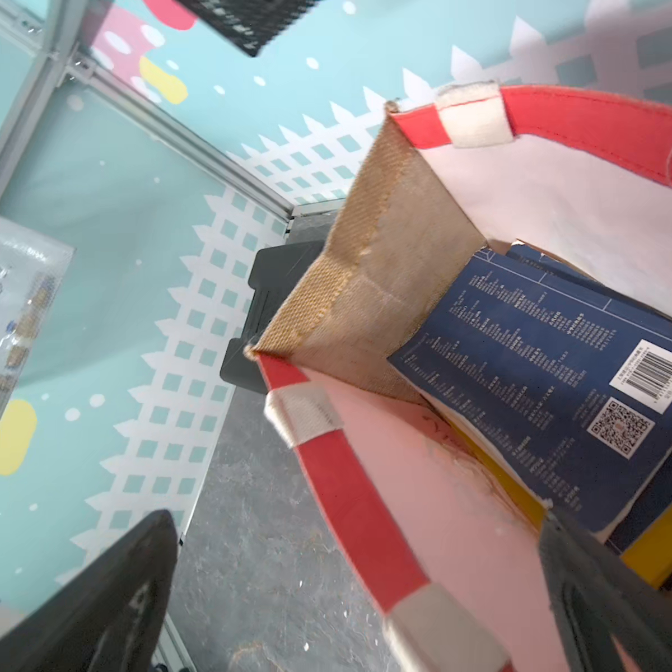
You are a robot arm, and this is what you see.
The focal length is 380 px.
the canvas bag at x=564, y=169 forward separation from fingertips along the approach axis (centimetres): 15
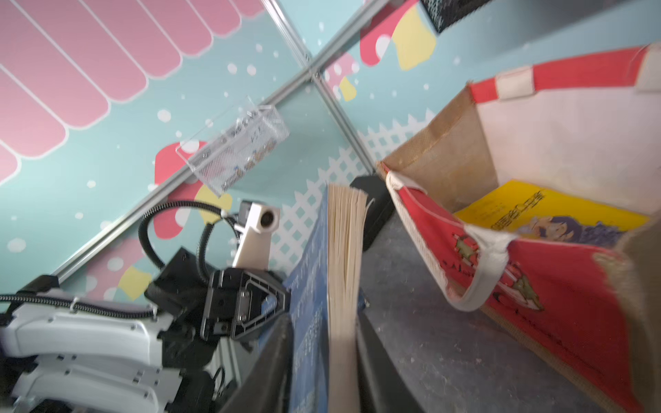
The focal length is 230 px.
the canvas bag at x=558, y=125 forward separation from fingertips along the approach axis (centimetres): 23
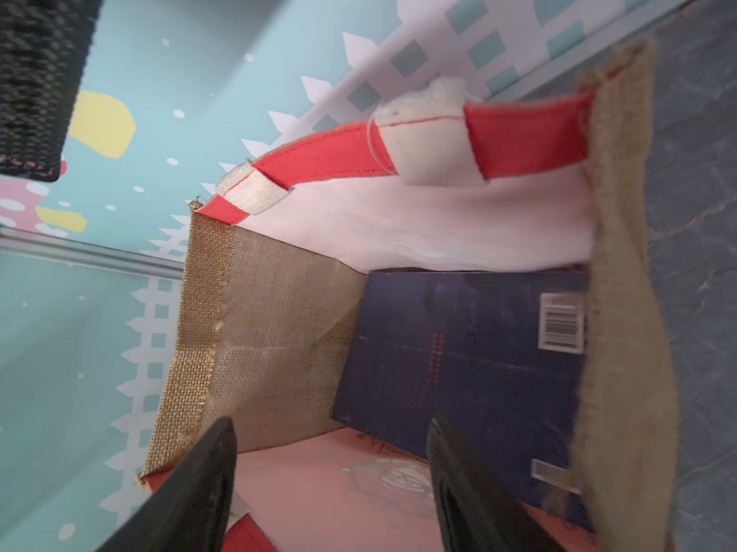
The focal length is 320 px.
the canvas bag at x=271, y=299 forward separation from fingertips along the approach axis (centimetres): 16
